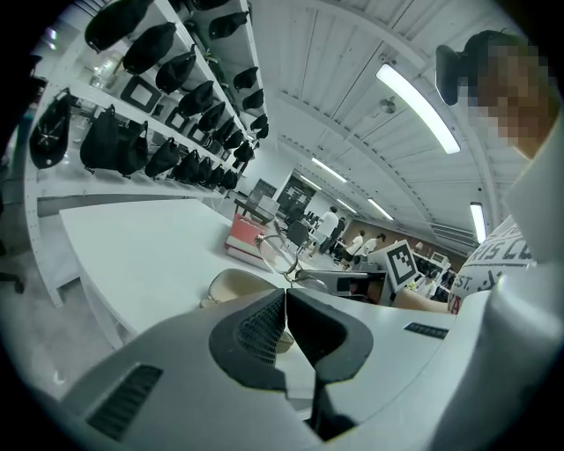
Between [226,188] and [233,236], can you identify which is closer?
[233,236]

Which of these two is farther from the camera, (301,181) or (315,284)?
(301,181)

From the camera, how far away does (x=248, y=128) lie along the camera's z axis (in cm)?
157.8

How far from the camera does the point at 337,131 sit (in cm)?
213.0

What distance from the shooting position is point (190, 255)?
277 millimetres

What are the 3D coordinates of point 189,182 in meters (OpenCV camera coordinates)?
(-0.951, -0.421, 1.164)

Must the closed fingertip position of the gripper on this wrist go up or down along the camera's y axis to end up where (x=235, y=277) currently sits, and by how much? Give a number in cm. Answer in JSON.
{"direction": "down", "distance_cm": 5.6}

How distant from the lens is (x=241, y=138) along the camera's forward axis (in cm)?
118.9

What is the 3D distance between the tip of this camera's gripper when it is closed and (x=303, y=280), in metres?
0.074

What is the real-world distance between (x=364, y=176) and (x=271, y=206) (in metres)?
2.787

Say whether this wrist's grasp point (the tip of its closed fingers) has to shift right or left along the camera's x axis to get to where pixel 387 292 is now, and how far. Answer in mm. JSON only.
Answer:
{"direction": "right", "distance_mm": 137}

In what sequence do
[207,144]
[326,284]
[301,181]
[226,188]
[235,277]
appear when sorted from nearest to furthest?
1. [326,284]
2. [235,277]
3. [207,144]
4. [226,188]
5. [301,181]

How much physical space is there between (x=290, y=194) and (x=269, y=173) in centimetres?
97.9

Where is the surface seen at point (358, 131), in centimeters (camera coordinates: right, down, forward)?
(140.7, -173.2, 199.8)

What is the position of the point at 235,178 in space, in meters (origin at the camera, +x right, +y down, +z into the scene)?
(-0.630, -0.608, 1.663)

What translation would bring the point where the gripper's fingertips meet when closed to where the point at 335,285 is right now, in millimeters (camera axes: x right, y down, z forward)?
(64, 33, 57)

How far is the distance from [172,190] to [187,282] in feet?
3.187

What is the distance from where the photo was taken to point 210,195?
1431mm

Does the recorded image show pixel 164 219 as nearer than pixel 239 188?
Yes

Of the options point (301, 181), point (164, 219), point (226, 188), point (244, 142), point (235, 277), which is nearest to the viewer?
point (235, 277)

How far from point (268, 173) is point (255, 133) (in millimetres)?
2506

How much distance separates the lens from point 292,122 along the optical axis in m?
2.928

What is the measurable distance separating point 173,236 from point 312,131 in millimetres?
3598

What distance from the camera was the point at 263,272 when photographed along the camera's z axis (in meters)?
0.401

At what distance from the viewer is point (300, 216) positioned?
4.268 meters

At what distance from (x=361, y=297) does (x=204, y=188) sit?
1769 mm

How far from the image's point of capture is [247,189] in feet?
14.188
